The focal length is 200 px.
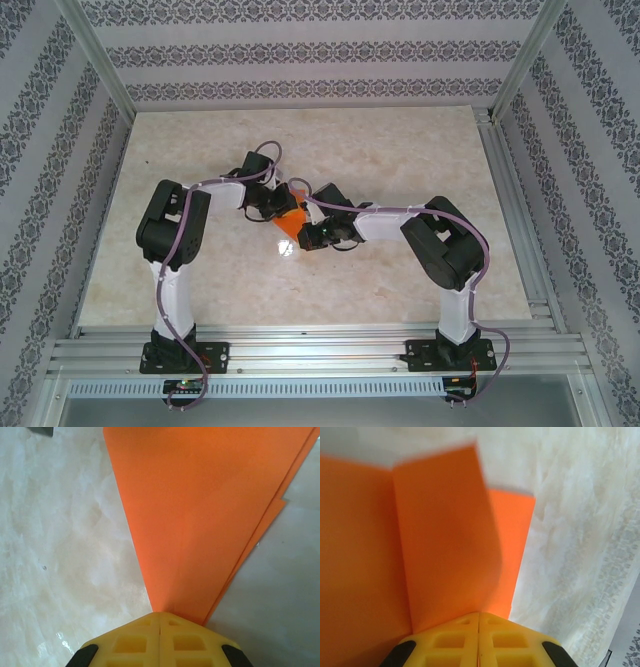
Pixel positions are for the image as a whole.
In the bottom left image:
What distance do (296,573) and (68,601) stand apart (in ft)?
0.439

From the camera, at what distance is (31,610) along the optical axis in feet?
0.542

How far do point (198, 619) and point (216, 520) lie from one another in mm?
42

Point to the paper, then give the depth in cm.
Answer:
[200,517], 8.1 cm

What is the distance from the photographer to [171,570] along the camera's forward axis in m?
0.090

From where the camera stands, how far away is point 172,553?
0.089 m

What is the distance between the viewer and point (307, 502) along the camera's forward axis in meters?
0.063

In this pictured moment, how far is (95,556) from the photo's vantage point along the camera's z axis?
11.9 cm

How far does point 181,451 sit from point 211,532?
38 millimetres

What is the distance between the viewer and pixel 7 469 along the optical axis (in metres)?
0.179

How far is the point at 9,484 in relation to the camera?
0.584 feet

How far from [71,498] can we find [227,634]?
0.121 meters

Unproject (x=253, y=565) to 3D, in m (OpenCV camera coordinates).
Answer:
(0.035, 0.006, 0.073)

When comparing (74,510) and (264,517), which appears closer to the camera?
(264,517)

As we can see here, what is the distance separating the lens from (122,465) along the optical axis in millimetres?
103

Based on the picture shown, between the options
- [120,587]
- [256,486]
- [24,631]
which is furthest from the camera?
[24,631]

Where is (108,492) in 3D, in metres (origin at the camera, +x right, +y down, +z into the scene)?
(-0.029, -0.032, 0.111)

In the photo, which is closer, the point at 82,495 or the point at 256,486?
the point at 256,486
